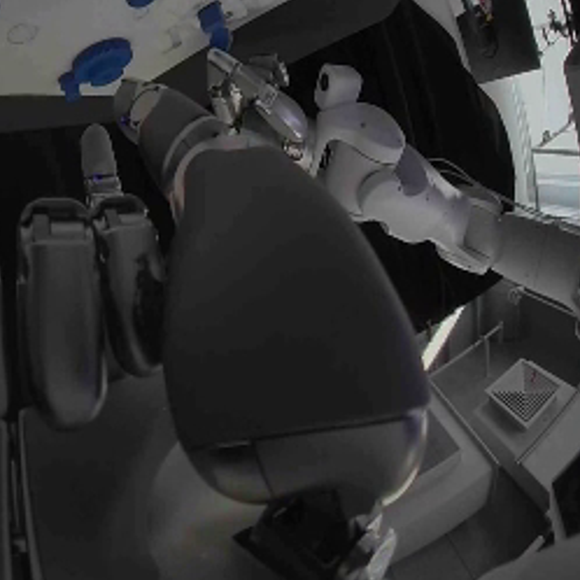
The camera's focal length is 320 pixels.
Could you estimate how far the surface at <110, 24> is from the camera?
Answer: The surface at <110, 24> sits about 7.0 in away.
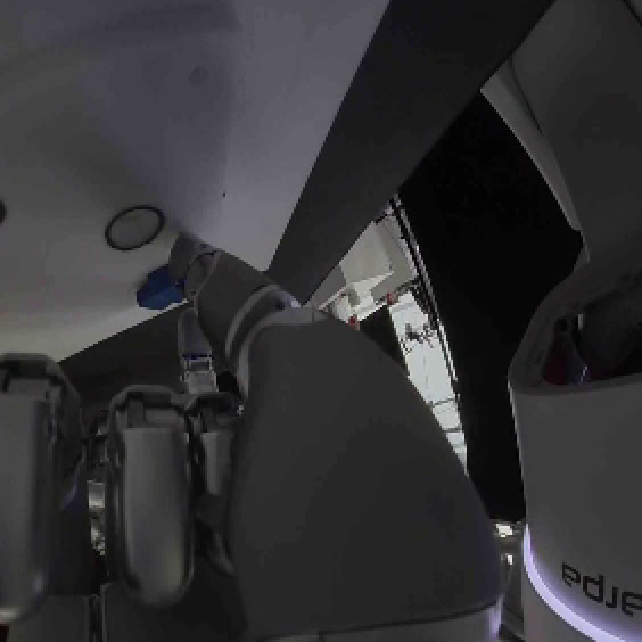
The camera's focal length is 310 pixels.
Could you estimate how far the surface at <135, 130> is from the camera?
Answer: The surface at <135, 130> sits about 2.5 in away.
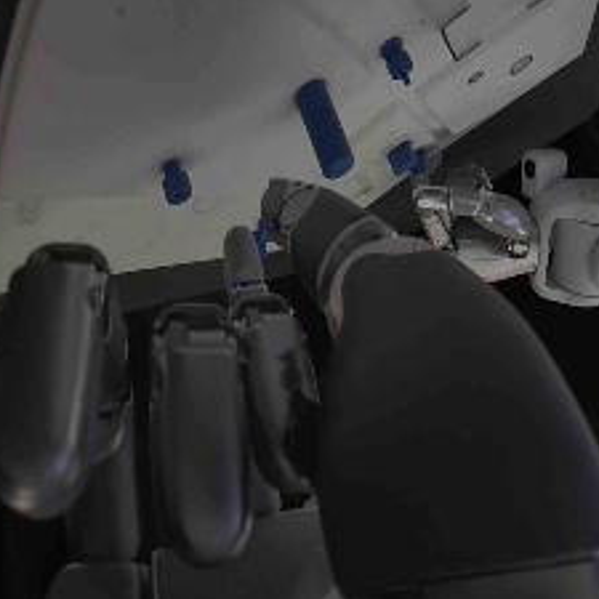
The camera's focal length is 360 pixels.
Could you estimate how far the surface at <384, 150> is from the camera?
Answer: The surface at <384, 150> sits about 11.2 in away.
